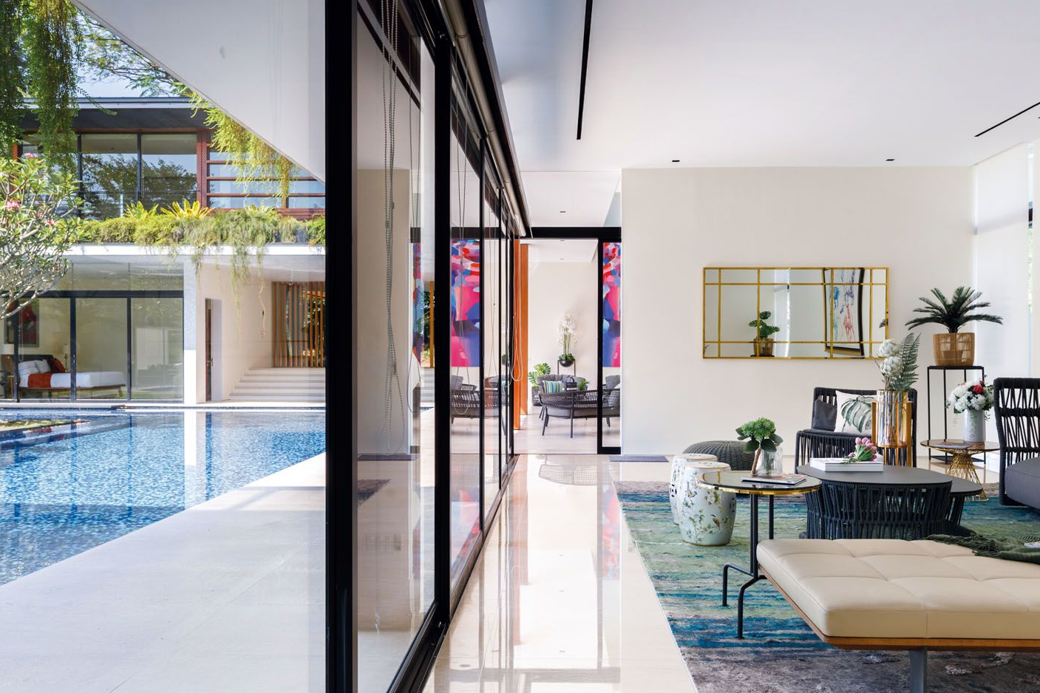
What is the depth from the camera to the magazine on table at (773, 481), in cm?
370.5
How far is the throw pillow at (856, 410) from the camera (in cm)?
634.8
